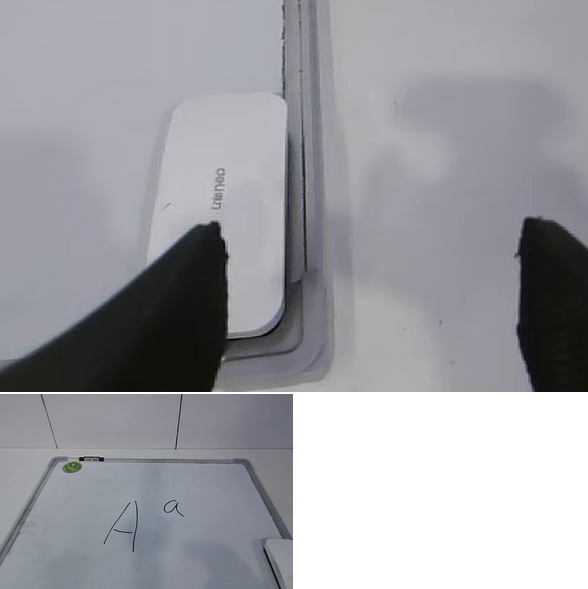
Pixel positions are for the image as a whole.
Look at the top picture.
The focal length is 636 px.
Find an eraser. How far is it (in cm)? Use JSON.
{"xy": [221, 210], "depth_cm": 29.8}
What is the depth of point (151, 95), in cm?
37.5
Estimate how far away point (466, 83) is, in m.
0.386
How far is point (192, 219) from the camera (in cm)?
29.5
